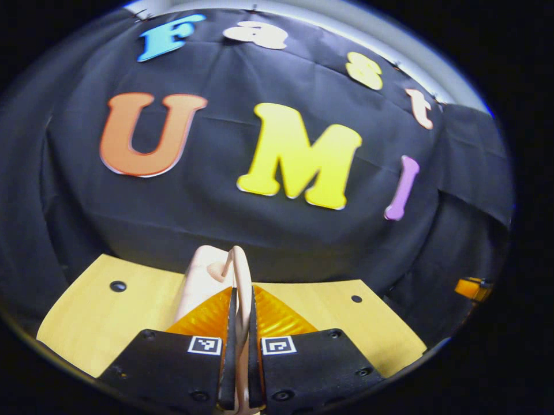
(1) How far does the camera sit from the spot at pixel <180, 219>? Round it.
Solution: 44 cm
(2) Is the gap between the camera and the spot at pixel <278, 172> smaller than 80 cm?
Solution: yep
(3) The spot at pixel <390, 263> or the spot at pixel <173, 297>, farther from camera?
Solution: the spot at pixel <390, 263>
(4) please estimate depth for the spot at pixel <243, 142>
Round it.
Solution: 44 cm
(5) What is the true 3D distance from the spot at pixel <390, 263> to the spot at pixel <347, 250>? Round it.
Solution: 39 cm
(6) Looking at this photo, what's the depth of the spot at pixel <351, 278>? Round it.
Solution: 71 cm
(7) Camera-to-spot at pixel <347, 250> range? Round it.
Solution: 64 cm
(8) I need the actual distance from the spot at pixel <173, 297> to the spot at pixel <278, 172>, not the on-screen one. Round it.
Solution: 48 cm
